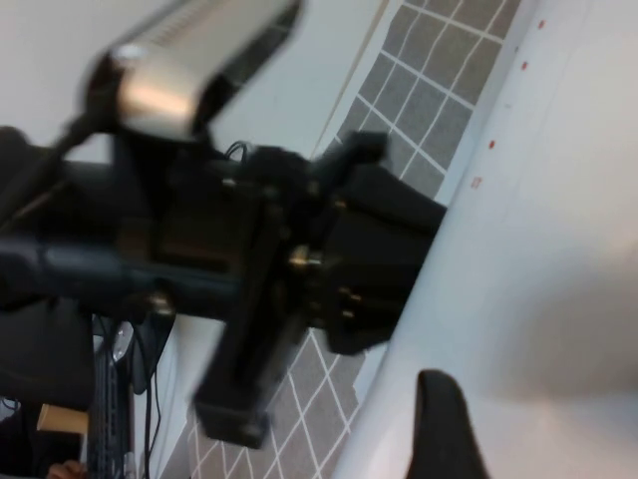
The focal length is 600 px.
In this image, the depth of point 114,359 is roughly 1015 millimetres.
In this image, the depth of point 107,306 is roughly 225 millimetres.
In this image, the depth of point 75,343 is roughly 809 millimetres.
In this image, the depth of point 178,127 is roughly 170 millimetres.
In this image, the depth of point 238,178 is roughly 193 millimetres.
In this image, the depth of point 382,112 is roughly 463 millimetres.
